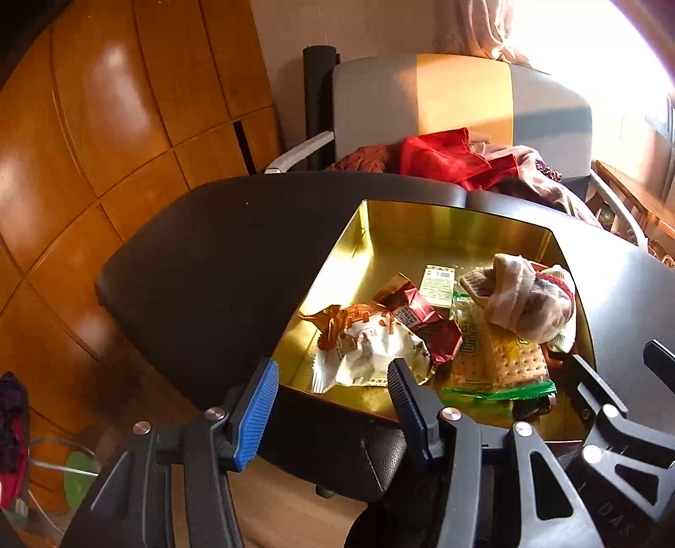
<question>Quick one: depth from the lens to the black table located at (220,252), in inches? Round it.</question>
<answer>17 in.</answer>
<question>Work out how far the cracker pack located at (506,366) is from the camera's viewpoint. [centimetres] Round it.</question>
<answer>15 cm.</answer>
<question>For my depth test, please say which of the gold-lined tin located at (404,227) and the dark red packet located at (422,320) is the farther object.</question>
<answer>The gold-lined tin.</answer>
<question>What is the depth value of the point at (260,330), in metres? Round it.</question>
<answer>0.29 m.</answer>
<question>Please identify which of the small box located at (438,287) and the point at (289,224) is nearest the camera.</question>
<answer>The small box located at (438,287).</answer>
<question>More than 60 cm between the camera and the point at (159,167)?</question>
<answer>Yes.</answer>
